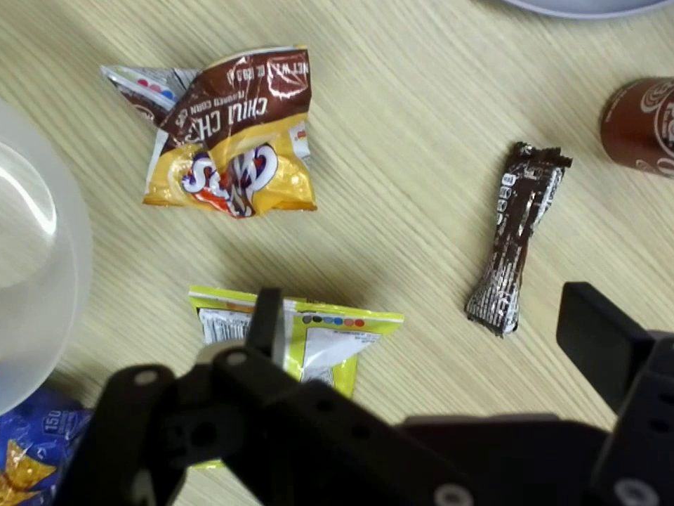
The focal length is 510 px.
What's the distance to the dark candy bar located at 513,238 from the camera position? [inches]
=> 12.7 inches.
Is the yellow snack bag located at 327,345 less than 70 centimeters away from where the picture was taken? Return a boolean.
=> True
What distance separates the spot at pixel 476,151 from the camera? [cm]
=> 33.3 centimeters.
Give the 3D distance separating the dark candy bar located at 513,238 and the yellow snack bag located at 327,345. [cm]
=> 13.3 centimeters.
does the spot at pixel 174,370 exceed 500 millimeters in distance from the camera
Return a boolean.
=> False
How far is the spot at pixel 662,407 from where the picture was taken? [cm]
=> 9.2 centimeters.
